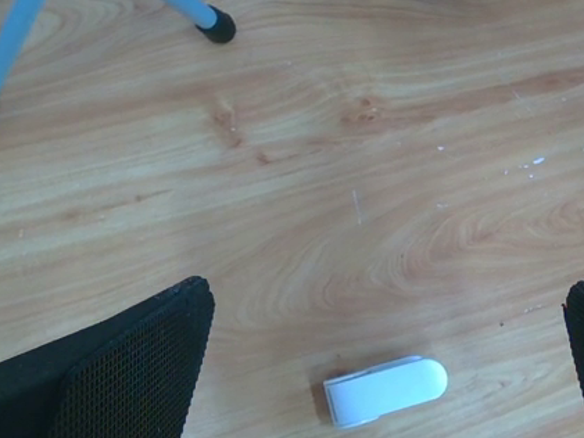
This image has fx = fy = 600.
measured depth of the point at (x=361, y=415):
31 cm
distance camera to the point at (x=50, y=65):
39 cm
distance from camera to the point at (x=164, y=415):
13 cm
the point at (x=520, y=240) depth from viewpoint:
38 cm
the point at (x=45, y=413) compared to the point at (x=365, y=313), nearer:
the point at (x=45, y=413)
